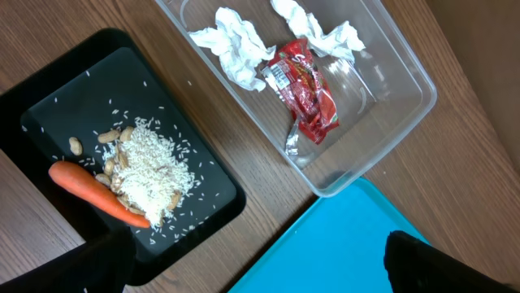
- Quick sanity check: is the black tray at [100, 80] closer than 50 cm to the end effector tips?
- yes
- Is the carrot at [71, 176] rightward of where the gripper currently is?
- no
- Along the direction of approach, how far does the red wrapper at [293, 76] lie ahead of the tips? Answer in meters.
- 0.282 m
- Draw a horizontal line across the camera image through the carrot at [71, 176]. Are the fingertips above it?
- no
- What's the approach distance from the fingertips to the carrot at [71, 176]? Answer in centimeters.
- 19.1 cm
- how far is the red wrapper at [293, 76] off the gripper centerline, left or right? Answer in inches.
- 1.7 in to the right
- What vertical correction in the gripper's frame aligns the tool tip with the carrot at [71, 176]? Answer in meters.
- 0.094 m down
